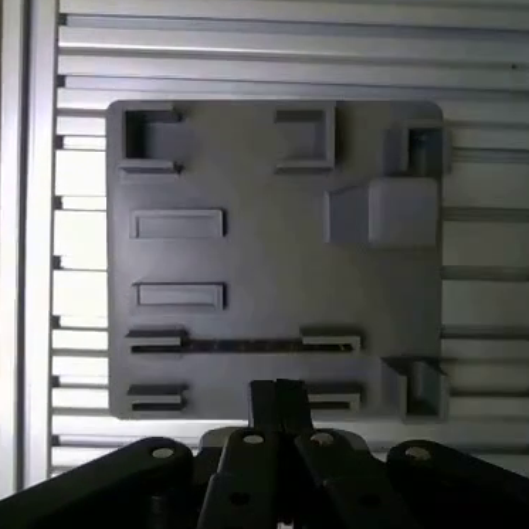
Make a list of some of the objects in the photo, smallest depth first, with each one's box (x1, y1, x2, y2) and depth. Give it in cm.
gray plastic block: [325, 177, 440, 248], 22.5 cm
gray plastic block: [128, 384, 186, 414], 34.4 cm
gray plastic block: [306, 382, 363, 413], 34.4 cm
gray plastic block: [382, 122, 451, 177], 34.5 cm
gray plastic block: [301, 328, 363, 353], 34.5 cm
gray plastic block: [125, 328, 187, 350], 34.7 cm
gray plastic block: [135, 282, 225, 312], 35.3 cm
gray plastic block: [130, 208, 224, 240], 35.4 cm
gray plastic block: [384, 357, 450, 421], 35.6 cm
gray plastic block: [275, 104, 336, 174], 35.7 cm
gray plastic block: [119, 104, 186, 176], 35.8 cm

